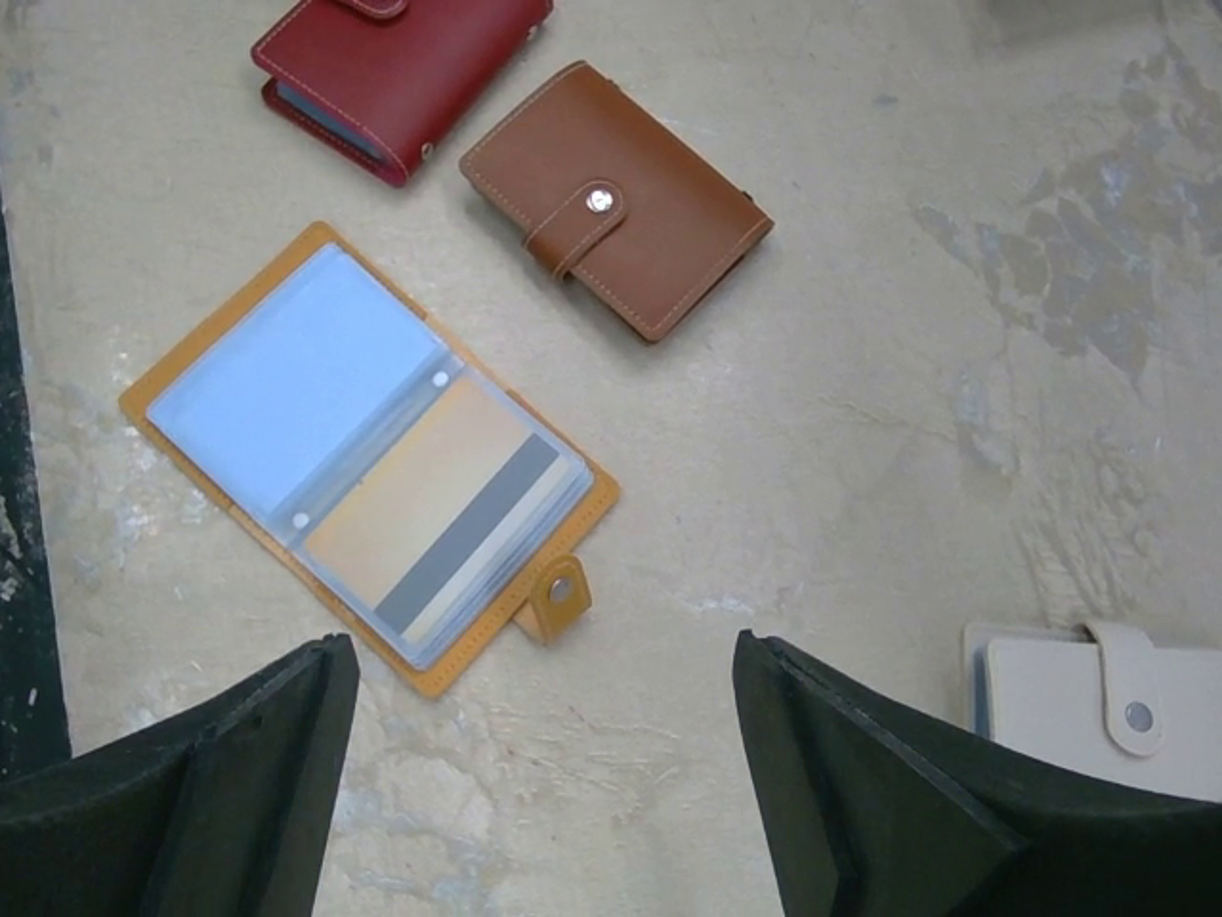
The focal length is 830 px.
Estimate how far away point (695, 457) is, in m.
0.32
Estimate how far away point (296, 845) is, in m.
0.11
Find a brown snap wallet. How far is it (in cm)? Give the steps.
Position in the image: (634, 218)
Edges: (520, 105), (707, 293)
Size in the image = sqrt((707 - 520)^2 + (293 - 105)^2) = 265 px
True size: about 10.5 cm
Distance from the camera = focal length * true size / size in the image = 830 * 10.5 / 265 = 32.9 cm
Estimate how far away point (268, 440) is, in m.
0.30
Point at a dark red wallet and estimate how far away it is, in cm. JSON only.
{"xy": [382, 65], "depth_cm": 32.2}
